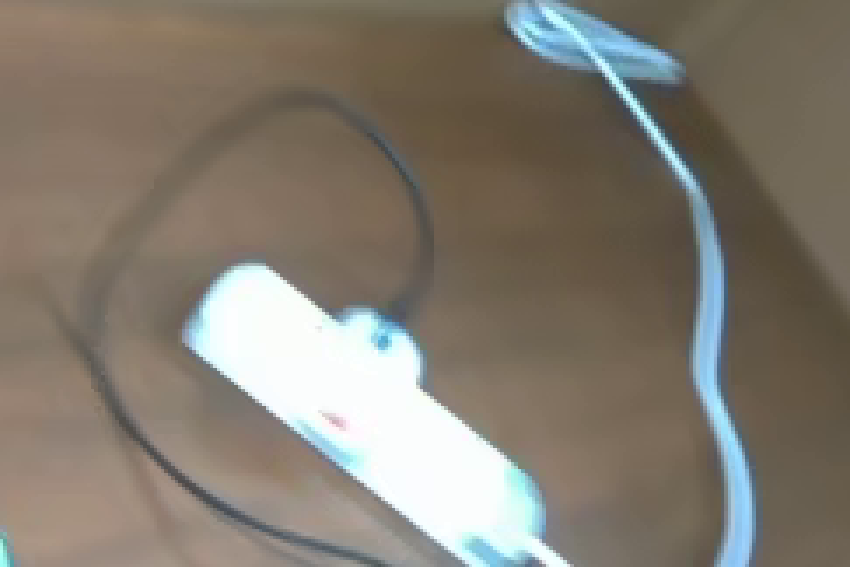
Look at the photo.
- the white adapter at 330,369 physical width: 7 centimeters
- true length of the white adapter at 330,369: 21 centimeters
- the white adapter at 330,369 range from camera: 55 centimeters
